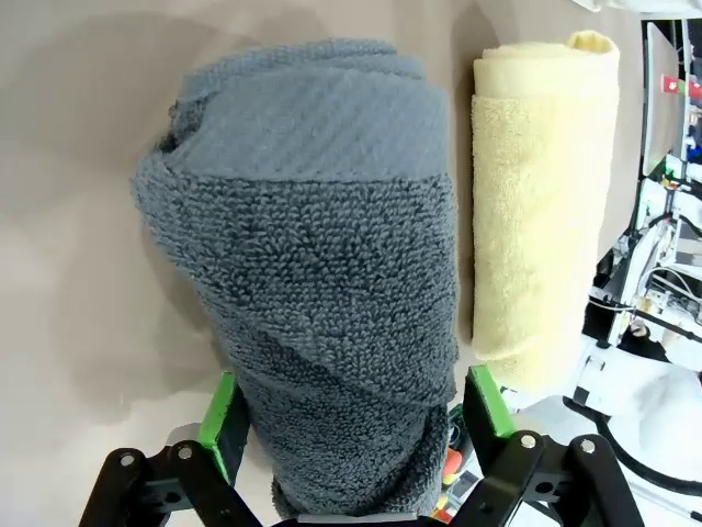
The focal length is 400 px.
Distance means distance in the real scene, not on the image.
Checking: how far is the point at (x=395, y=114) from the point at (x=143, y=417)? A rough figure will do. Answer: About 14 cm.
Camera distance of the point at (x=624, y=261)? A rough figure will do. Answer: About 143 cm.
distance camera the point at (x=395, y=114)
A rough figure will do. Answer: About 8 cm.
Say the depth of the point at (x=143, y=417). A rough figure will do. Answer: About 13 cm.
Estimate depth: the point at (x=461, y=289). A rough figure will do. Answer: About 25 cm.
